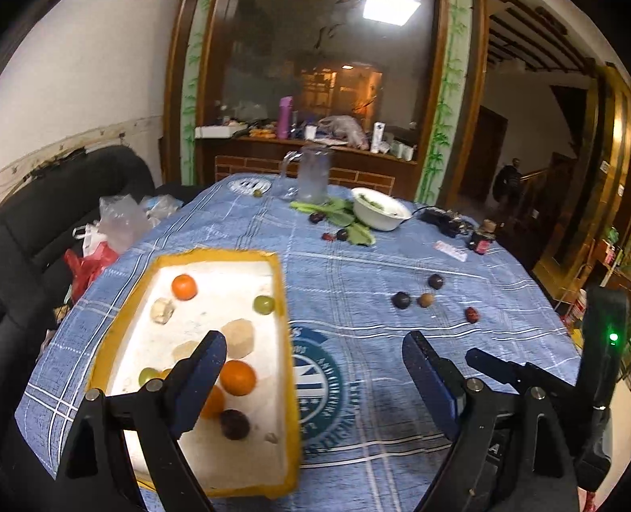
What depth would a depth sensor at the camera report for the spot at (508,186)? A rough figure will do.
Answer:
About 244 cm.
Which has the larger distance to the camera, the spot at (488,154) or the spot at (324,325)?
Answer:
The spot at (488,154) is the more distant one.
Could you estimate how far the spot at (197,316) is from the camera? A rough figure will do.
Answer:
27 cm, roughly.
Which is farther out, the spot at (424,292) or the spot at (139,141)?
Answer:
The spot at (139,141) is farther.
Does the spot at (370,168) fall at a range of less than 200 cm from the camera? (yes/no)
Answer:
yes
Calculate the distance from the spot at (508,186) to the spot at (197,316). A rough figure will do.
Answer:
The distance is about 362 cm.
